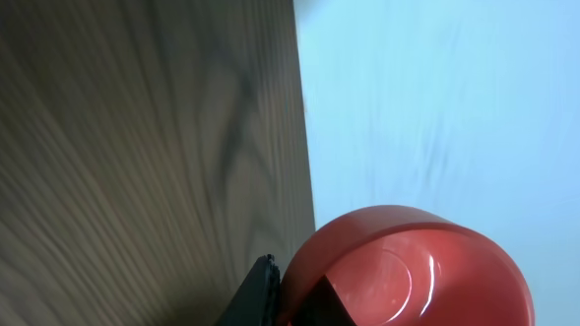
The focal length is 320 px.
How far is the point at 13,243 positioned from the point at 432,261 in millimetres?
214

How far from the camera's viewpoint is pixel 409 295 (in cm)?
10.4

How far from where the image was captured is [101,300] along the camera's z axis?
0.23m

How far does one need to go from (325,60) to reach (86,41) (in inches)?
7.75

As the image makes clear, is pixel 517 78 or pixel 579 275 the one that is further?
pixel 579 275

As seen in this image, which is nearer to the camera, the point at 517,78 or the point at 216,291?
the point at 517,78

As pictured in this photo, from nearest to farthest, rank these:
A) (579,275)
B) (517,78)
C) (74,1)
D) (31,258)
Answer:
(74,1) < (31,258) < (517,78) < (579,275)

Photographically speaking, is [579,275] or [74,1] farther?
[579,275]

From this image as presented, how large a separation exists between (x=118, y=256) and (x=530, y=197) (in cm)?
32.0

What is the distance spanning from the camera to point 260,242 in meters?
0.37

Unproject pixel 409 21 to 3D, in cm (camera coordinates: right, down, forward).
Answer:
(8.8, -10.5, 23.6)

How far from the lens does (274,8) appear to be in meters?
0.27

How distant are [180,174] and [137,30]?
108 millimetres

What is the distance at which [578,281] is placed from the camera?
26.7 centimetres

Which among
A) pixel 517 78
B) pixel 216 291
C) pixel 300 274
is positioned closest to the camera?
pixel 300 274

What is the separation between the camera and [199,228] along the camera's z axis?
0.941ft

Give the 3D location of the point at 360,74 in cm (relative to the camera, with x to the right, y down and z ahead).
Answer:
(6.4, -7.9, 28.7)

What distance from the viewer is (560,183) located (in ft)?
0.76

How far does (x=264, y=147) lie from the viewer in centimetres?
32.0

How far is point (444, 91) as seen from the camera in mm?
248

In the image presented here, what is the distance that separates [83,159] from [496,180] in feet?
1.00

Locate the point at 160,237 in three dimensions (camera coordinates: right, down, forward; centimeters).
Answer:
(-10.4, 6.0, 25.5)

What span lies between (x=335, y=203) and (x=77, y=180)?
11.70 inches
